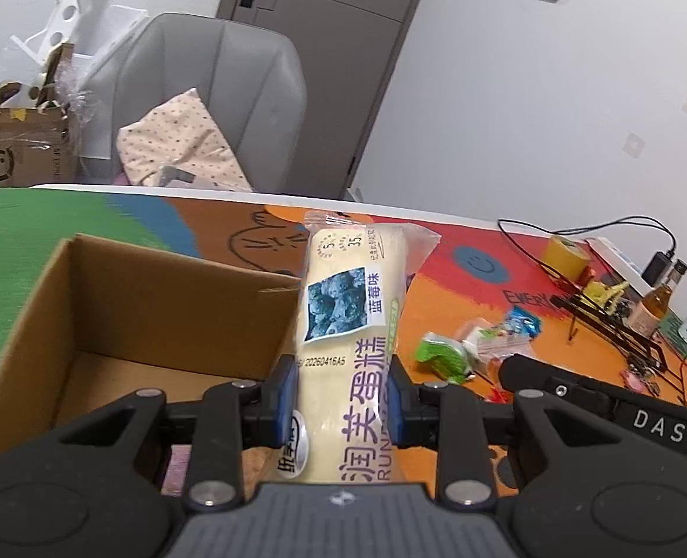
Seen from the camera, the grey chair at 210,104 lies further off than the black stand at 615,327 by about 16.8 inches.
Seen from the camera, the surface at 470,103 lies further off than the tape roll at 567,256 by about 32.8 inches.
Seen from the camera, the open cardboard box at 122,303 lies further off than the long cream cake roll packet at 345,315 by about 4.2 inches.
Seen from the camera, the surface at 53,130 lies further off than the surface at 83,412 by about 42.0 inches.
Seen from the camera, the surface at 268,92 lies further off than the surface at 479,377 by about 23.6 inches.
